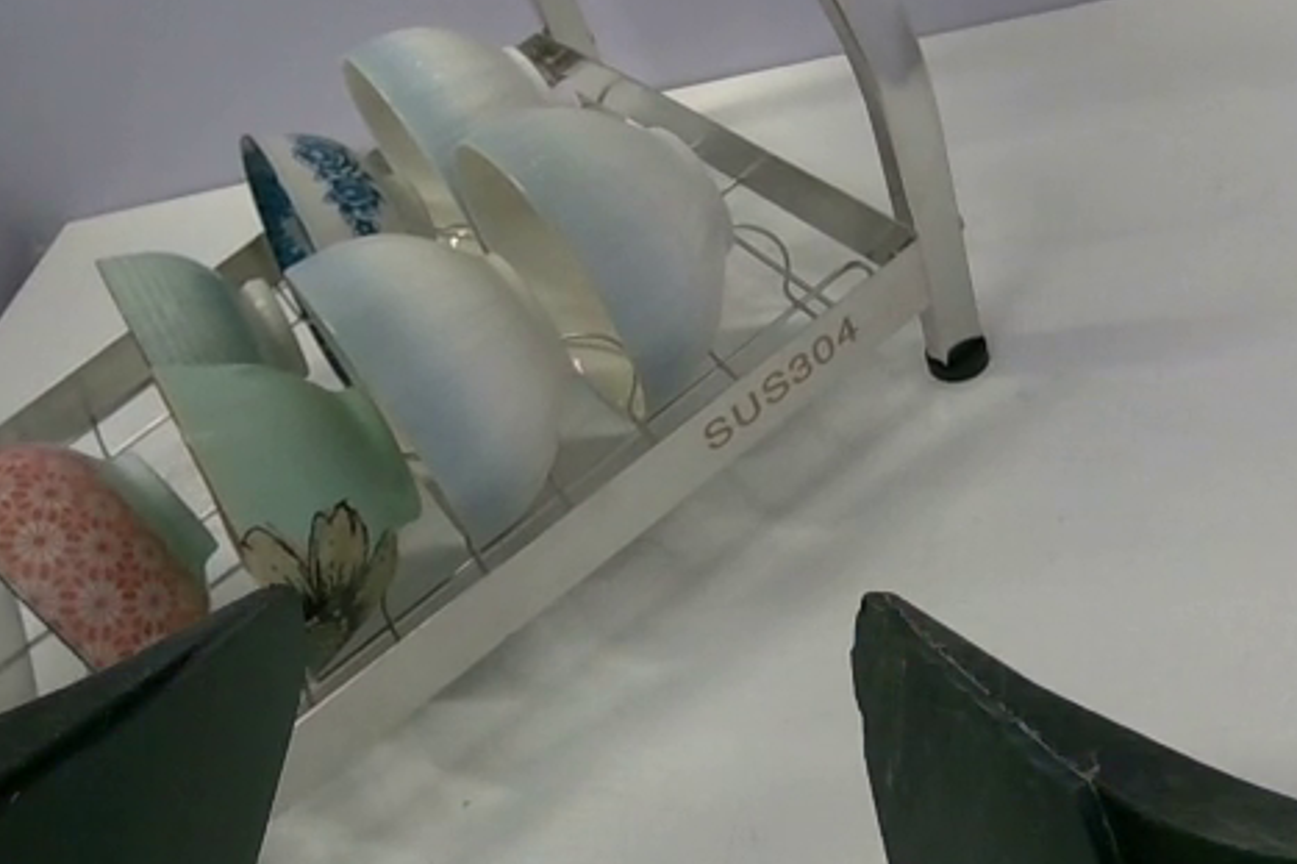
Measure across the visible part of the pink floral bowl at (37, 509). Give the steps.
Actual size ≈ 4.5 cm
Edge pixels: (16, 592), (120, 495)
Size in the image = √((120 - 16)² + (592 - 495)²) = 142 px
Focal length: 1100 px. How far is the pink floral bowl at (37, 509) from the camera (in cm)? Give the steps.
Depth = focal length × actual size / size in the image = 1100 × 4.5 / 142 = 34.9 cm
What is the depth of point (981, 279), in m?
0.451
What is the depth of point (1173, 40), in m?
0.493
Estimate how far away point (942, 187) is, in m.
0.368
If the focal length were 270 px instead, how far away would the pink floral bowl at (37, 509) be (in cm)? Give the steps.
Depth = focal length × actual size / size in the image = 270 × 4.5 / 142 = 8.6 cm
